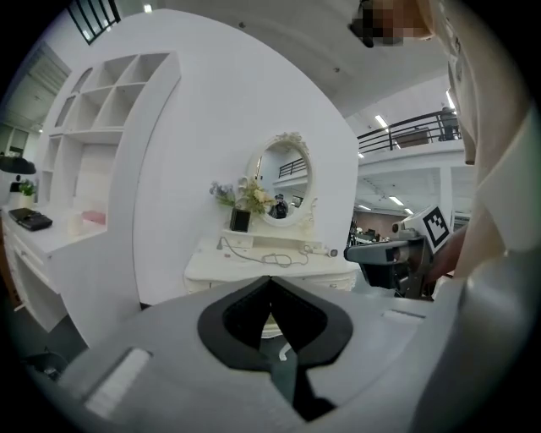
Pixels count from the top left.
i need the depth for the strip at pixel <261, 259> 59.5 cm
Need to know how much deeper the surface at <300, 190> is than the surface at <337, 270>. 41.0 cm
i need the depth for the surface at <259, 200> 73.7 cm
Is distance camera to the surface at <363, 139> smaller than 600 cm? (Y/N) Y
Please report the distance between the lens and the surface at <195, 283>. 37.3 cm
